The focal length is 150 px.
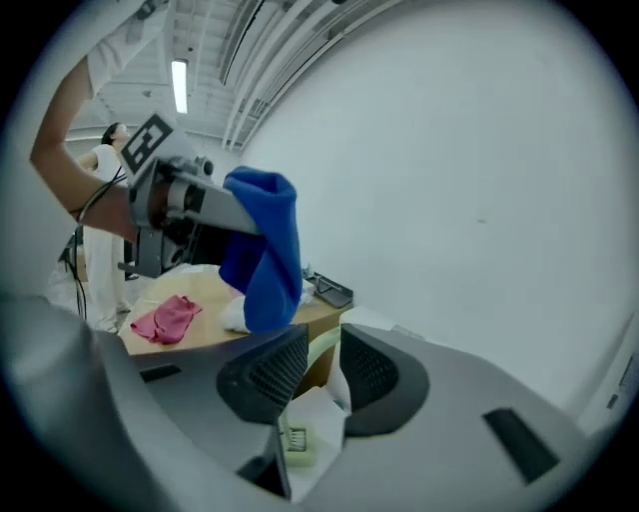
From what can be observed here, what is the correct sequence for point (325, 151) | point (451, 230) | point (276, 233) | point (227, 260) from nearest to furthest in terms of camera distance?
point (276, 233)
point (227, 260)
point (451, 230)
point (325, 151)

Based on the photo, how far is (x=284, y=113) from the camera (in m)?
1.316

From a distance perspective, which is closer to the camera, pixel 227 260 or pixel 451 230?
pixel 227 260

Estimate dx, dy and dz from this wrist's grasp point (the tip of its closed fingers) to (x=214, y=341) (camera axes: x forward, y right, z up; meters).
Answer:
(0.213, -0.284, -0.189)

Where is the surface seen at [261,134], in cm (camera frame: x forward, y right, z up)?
(189.8, -94.7, 181.5)

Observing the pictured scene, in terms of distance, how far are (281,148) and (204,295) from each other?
1.416 m

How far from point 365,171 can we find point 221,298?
0.824 m

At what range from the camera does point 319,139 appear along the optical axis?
2.795 feet

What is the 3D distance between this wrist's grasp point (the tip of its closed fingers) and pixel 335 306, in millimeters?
544

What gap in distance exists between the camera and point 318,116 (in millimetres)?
865

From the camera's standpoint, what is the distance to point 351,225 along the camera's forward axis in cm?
67.2

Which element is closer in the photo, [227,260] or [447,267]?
[227,260]

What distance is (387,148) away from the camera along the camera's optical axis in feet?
1.718

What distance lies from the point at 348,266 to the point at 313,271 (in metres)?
0.272

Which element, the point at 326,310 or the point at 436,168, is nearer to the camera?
the point at 436,168

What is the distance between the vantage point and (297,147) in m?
1.056

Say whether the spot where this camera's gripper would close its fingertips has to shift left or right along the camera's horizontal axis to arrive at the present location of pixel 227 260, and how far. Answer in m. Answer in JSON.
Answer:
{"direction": "left", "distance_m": 0.105}

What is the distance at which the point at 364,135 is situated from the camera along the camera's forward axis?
0.600 metres

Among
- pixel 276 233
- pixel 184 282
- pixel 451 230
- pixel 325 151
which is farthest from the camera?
pixel 325 151

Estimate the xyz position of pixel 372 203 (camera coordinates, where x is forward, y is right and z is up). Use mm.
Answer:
(590, 210, 199)

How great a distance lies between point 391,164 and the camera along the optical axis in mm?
517

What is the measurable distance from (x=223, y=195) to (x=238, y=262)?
0.080 meters

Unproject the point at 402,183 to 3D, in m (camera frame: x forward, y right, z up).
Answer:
(0.492, 0.299, 0.252)

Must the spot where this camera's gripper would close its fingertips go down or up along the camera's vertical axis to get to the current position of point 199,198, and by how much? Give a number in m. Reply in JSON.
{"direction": "up", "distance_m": 0.098}

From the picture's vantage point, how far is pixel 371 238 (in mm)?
597

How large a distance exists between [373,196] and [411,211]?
174mm

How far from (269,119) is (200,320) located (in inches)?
100.40
